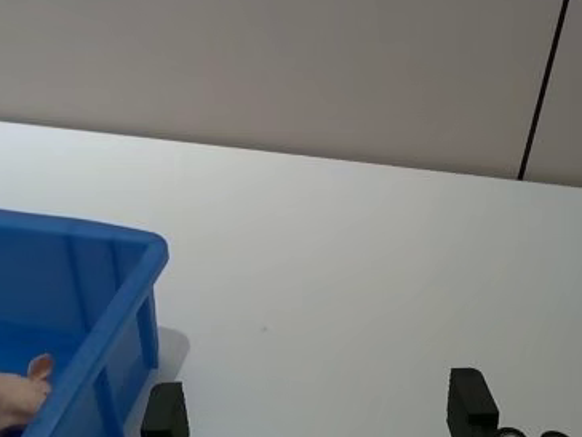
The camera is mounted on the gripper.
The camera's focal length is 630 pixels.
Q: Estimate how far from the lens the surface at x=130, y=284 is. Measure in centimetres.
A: 28.3 cm
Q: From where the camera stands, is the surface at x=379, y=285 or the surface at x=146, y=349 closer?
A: The surface at x=146, y=349
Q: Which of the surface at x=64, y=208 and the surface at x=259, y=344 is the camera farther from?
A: The surface at x=64, y=208
